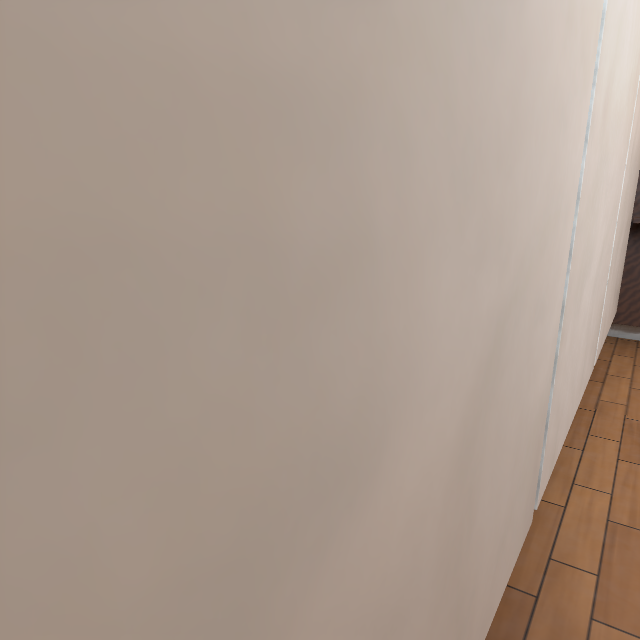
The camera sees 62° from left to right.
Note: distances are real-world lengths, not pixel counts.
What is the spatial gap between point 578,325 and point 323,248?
103.6 centimetres

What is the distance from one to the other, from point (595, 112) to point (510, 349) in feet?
1.674

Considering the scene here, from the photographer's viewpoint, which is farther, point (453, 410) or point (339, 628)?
point (453, 410)

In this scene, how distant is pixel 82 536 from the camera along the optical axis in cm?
12.7

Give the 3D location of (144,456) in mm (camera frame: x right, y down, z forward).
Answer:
(-47, 36, 140)

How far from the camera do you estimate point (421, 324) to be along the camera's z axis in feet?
0.996

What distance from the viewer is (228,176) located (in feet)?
0.497

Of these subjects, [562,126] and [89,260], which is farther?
[562,126]

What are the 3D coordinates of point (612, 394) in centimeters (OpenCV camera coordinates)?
(111.9, 28.5, 201.7)

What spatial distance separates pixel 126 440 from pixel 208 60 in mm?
101

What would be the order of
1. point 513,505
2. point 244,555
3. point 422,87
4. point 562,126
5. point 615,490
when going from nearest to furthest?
point 244,555, point 422,87, point 562,126, point 513,505, point 615,490

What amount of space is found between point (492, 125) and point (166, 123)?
11.59 inches

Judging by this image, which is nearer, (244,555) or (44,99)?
(44,99)

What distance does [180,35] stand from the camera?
0.426 ft

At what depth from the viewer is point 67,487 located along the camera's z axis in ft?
0.399

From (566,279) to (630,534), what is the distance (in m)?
0.702

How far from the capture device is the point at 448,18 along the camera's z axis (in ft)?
0.888

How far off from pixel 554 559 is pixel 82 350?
1210 mm

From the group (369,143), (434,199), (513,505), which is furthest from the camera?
(513,505)

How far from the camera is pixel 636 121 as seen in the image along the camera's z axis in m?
1.723

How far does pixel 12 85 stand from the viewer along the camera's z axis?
9.9cm

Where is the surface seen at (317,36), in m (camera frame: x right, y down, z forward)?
(-0.001, -0.096, 0.178)

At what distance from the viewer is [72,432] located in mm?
121
